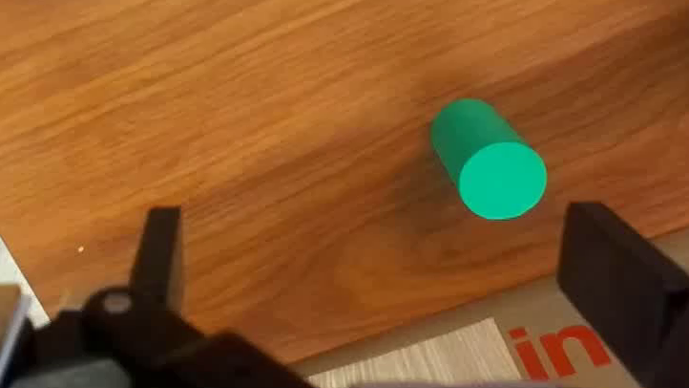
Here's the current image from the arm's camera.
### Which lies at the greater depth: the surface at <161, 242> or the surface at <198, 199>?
surface at <198, 199>

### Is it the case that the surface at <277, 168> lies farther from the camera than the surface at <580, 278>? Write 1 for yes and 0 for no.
1

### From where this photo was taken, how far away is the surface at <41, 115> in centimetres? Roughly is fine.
30

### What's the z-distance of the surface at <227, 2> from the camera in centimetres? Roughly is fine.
29

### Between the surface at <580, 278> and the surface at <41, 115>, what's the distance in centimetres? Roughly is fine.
24

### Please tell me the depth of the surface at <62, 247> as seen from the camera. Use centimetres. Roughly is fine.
33

